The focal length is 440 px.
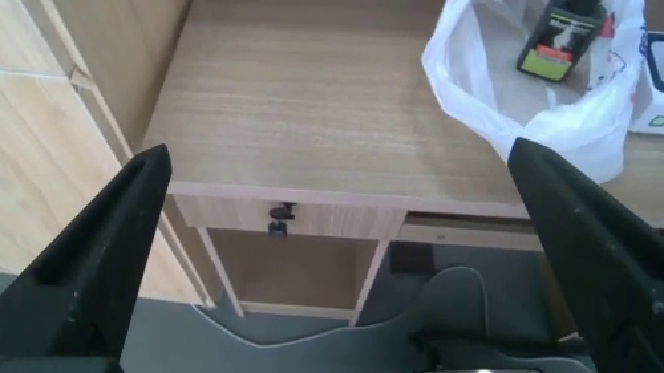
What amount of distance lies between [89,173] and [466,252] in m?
0.980

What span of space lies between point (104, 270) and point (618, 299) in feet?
0.324

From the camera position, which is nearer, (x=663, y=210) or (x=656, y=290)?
(x=656, y=290)

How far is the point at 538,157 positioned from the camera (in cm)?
12.1

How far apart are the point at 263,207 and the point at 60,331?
0.453 m

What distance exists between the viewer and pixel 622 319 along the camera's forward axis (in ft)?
0.289

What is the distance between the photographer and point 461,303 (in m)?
1.153

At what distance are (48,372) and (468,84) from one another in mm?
546

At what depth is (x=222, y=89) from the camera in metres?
0.545

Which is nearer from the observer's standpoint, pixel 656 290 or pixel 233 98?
pixel 656 290

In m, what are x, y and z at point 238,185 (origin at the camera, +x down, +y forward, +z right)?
(-0.001, 0.474, -0.102)

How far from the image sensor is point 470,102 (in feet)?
1.519

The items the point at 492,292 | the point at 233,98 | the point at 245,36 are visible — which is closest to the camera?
the point at 233,98

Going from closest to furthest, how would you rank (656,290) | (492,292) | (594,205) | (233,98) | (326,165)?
1. (656,290)
2. (594,205)
3. (326,165)
4. (233,98)
5. (492,292)

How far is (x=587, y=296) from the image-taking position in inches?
3.88

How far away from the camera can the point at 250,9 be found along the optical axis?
2.080 feet

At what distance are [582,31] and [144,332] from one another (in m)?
1.062

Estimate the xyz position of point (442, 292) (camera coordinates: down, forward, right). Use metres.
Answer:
(0.272, 1.164, 0.279)

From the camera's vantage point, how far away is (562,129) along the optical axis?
0.430 meters

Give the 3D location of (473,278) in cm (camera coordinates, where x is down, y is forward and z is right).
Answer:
(23.9, 119.2, 36.4)

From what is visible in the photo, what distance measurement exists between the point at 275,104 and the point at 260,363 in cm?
73.0

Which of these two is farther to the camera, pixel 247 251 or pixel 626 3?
pixel 247 251

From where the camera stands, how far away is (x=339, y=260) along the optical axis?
106.2 cm
